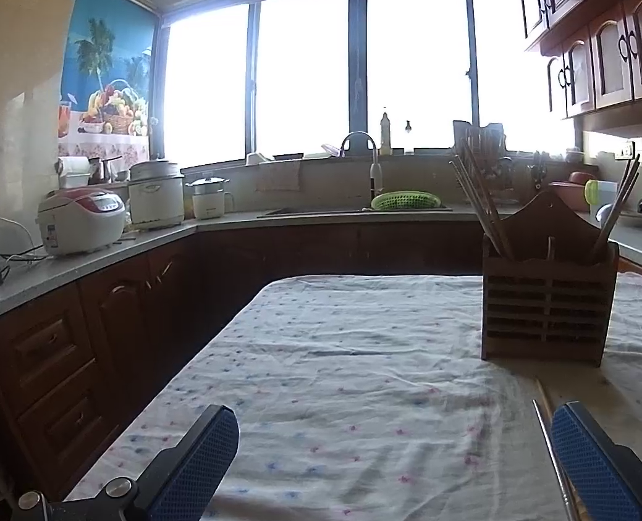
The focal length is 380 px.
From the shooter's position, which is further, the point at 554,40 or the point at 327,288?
the point at 554,40

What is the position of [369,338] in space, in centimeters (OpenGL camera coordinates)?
(5.9, -9.6, -45.9)

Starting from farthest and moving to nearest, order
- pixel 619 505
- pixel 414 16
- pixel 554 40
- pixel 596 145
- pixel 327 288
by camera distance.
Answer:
pixel 414 16, pixel 596 145, pixel 554 40, pixel 327 288, pixel 619 505

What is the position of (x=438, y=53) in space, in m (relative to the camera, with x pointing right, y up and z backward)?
(0.607, 1.206, -1.876)

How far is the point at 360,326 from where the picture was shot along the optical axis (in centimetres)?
49.9

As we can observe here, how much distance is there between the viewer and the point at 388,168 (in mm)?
1854

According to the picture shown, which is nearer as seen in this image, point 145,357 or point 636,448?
point 636,448

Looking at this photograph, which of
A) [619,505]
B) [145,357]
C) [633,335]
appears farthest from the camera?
[145,357]

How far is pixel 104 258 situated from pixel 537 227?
110.5 cm

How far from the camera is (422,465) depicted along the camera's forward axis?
0.23 m

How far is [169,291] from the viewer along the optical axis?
53.73 inches

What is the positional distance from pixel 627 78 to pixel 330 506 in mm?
1469

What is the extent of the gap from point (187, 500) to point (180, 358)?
1.46 metres

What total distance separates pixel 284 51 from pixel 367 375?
220.2 centimetres

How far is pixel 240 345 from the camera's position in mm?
465

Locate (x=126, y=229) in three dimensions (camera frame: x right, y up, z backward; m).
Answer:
(-0.918, 0.161, -1.621)

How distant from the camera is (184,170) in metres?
2.27

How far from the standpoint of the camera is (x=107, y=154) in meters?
1.82

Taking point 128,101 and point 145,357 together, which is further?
point 128,101

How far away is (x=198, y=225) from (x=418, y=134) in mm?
1247

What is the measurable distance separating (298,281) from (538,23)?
1.73m

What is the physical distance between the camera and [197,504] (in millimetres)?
75

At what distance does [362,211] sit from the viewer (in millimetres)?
1497
